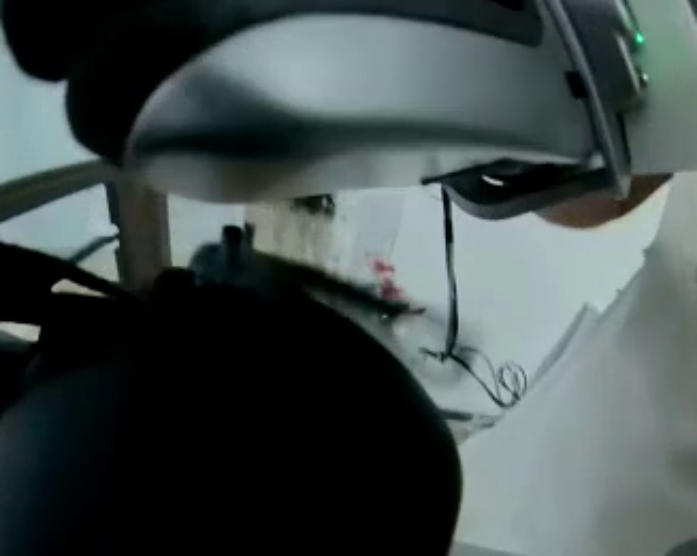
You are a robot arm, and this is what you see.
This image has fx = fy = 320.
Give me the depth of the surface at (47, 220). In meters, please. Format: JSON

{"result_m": 2.362}

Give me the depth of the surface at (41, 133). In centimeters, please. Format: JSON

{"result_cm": 218.3}

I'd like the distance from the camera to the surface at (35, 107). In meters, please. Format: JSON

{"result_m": 2.098}

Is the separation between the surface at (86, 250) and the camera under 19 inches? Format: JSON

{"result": false}

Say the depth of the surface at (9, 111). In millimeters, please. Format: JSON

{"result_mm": 1980}

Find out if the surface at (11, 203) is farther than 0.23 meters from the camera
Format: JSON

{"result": true}

